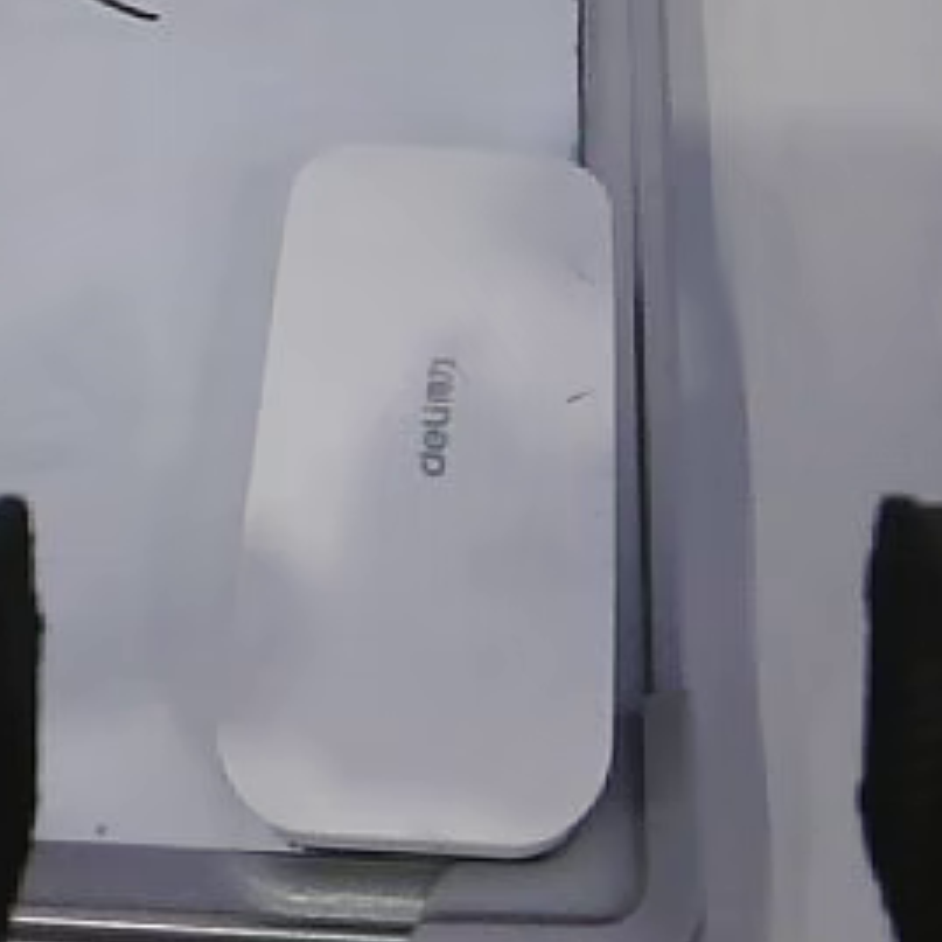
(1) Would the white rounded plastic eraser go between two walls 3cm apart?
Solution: No
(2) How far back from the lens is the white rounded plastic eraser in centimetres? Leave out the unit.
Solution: 28.6
